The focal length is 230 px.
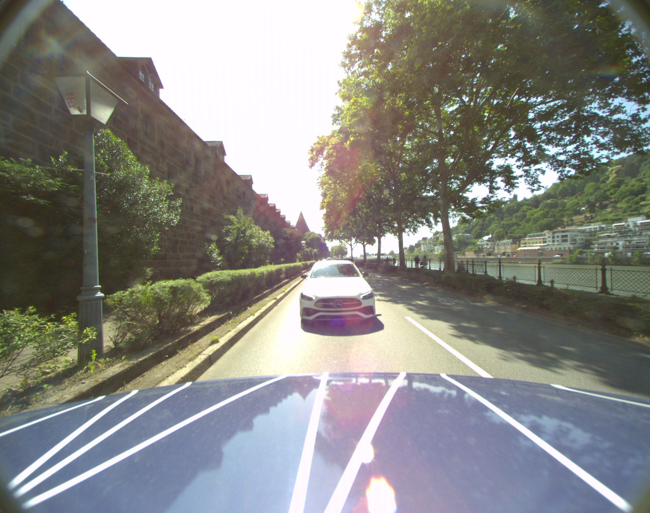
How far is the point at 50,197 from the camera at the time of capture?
15.9 ft

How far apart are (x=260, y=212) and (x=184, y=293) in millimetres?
25091

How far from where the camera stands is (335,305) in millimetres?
5279

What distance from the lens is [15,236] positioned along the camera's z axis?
15.2 feet

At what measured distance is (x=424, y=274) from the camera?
1418 cm

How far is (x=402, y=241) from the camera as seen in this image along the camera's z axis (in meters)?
25.2

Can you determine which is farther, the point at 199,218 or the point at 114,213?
the point at 199,218

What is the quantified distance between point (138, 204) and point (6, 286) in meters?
3.54

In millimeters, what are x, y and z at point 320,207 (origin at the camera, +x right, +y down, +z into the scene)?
(-869, -8244, 36599)

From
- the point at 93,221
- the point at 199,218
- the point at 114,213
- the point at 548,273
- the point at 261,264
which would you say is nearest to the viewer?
the point at 93,221

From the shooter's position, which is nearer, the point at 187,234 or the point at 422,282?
the point at 187,234

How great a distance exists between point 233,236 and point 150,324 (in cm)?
1375

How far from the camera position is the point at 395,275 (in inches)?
791

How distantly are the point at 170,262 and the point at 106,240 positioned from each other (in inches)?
216

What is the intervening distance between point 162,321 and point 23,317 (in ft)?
14.7

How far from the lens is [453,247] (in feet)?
49.3

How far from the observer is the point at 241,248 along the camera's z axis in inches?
572

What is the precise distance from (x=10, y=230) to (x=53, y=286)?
53.2 inches

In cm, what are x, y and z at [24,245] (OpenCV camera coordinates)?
(-630, -29, 476)

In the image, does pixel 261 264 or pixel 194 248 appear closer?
pixel 194 248

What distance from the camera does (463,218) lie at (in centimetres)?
2471

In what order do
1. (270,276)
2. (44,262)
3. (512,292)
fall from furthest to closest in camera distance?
(270,276)
(512,292)
(44,262)

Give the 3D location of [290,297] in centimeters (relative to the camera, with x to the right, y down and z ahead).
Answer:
(-151, 165, 967)
